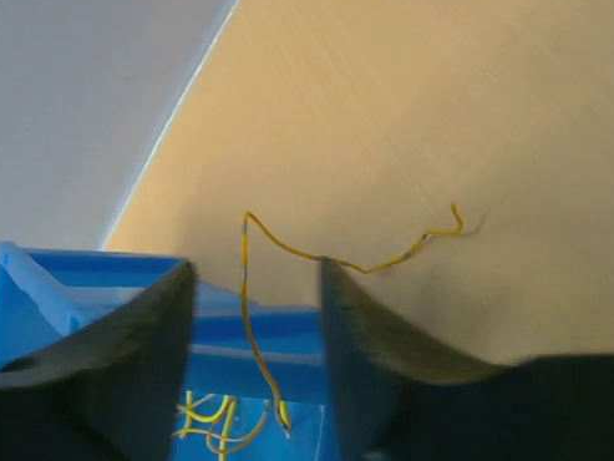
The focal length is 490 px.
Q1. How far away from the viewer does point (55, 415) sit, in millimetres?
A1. 56 mm from the camera.

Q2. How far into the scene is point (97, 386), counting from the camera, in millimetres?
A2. It's 69 mm away.

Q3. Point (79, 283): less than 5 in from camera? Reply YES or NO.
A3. NO

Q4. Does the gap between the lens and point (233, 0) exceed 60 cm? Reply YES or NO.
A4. NO

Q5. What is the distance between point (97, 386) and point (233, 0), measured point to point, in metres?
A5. About 0.303 m, straight-line.

